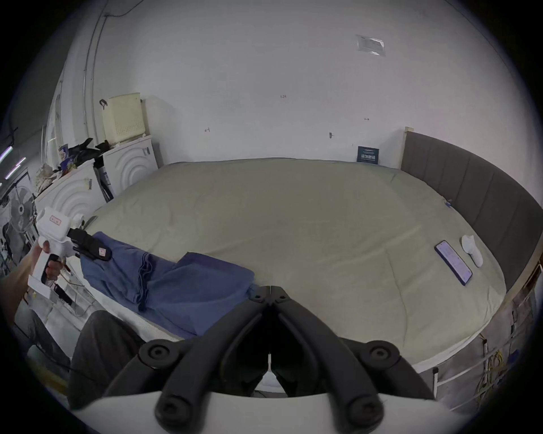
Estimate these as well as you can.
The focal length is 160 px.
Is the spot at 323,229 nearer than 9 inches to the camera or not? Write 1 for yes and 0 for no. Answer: 0
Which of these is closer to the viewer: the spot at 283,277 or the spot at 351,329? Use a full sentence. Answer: Looking at the spot at 283,277 and the spot at 351,329, the camera sits closer to the spot at 351,329.
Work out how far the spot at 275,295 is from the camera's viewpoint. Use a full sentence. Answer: The z-distance from the camera to the spot at 275,295 is 3.6 inches.
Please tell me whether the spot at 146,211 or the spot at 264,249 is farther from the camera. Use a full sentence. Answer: Between the spot at 146,211 and the spot at 264,249, the greater distance from the camera belongs to the spot at 146,211.
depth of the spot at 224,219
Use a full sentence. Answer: From where the picture was taken, the spot at 224,219 is about 18.8 inches away.
